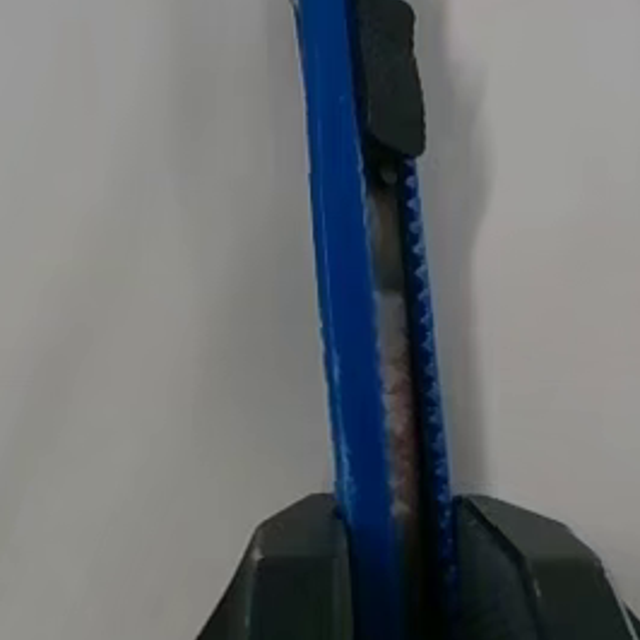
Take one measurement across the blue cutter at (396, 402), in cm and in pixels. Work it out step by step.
True size ≈ 1.2 cm
Edge pixels: (331, 410), (441, 398)
Size in pixels = √((441 - 331)² + (410 - 398)²) = 111 px
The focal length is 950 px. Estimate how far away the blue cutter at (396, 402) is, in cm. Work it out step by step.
Distance = focal length × true size / size in pixels = 950 × 1.2 / 111 = 10.3 cm
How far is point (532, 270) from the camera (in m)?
0.107
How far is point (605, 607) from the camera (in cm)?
7.2
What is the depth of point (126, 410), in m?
0.107
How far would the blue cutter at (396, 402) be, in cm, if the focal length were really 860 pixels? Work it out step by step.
Distance = focal length × true size / size in pixels = 860 × 1.2 / 111 = 9.3 cm
